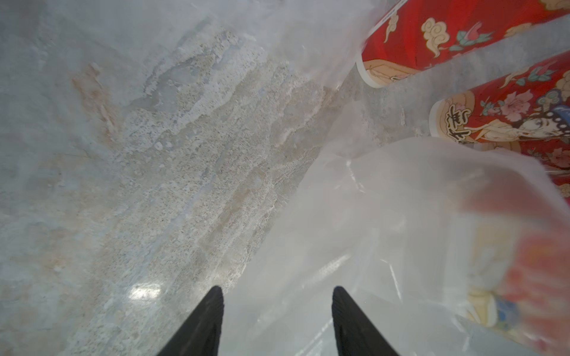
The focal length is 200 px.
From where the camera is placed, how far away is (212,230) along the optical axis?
7.08 inches

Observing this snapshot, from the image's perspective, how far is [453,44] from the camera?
15.5 cm

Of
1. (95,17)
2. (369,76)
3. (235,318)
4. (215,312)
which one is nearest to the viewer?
(215,312)

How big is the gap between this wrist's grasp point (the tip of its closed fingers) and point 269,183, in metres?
0.113

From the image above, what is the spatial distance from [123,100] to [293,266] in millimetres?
203

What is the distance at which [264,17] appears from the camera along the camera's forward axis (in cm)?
18.8

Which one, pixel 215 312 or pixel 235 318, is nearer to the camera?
pixel 215 312

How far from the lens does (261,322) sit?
199 millimetres

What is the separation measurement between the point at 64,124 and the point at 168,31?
101 millimetres

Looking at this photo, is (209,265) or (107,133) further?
(209,265)

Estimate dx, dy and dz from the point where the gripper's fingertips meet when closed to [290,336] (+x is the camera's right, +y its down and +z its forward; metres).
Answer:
(0.010, 0.103, 0.115)

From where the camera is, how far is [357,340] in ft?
0.216

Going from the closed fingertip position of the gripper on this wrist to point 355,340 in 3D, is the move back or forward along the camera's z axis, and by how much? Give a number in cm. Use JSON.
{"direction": "back", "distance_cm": 2.8}

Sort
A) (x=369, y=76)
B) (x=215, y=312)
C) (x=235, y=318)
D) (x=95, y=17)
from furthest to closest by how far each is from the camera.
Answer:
(x=369, y=76) → (x=235, y=318) → (x=95, y=17) → (x=215, y=312)

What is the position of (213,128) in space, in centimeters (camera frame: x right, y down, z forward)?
(-6.0, -4.4, 17.7)

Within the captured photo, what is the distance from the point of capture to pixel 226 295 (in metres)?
0.186

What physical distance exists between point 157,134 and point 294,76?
13.7 cm

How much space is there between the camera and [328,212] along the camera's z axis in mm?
222

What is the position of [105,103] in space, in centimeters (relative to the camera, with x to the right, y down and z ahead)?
(-13.2, -5.5, 15.0)

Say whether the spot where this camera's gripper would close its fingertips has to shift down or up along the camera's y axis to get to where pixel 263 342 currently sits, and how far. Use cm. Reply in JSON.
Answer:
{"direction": "down", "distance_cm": 10.1}

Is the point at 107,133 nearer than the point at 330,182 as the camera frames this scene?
Yes

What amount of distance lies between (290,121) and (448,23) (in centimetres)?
13.7

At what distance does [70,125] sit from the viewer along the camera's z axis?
14.4 cm

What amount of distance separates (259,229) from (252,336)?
100mm

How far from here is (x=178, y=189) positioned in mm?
169

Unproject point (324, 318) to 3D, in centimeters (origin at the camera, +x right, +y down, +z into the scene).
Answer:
(4.9, 14.5, 22.4)

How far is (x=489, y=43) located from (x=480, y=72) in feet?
0.766
